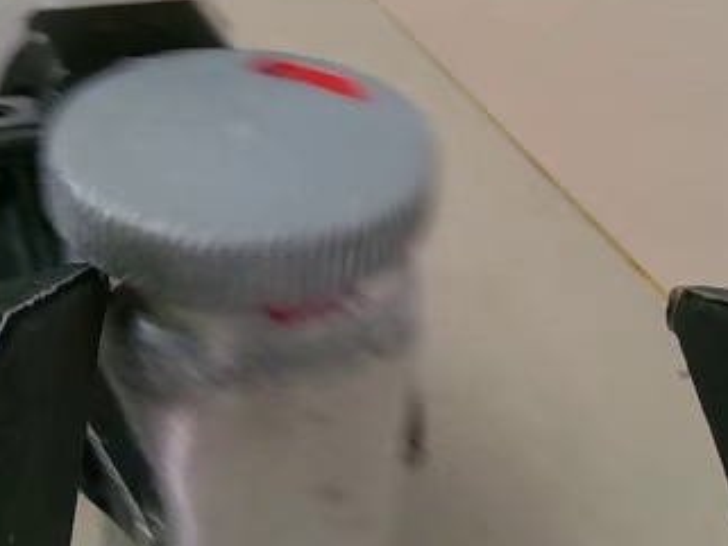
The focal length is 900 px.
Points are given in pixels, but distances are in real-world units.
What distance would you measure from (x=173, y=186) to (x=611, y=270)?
1.128 ft

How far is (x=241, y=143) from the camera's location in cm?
10.7

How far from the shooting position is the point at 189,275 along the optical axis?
9.7 centimetres

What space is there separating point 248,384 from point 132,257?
0.065 ft

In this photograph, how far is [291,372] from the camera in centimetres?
10.5

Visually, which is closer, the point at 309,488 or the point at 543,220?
the point at 309,488

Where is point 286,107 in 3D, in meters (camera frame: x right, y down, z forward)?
(-0.010, -0.022, 0.115)

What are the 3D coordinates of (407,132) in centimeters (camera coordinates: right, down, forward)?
(0.6, -1.8, 11.6)

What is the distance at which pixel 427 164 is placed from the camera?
0.366 ft

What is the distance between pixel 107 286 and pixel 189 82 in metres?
0.035

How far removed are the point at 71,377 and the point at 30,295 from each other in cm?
1.0

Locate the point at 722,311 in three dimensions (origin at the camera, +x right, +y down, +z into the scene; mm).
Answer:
(37, 4, 95)

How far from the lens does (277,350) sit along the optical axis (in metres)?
0.103

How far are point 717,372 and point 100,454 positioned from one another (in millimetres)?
78

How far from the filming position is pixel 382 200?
0.337 ft

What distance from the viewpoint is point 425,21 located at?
2.039 ft

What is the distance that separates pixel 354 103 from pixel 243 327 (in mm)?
41

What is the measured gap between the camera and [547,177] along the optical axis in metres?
0.477

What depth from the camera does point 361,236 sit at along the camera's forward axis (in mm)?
99
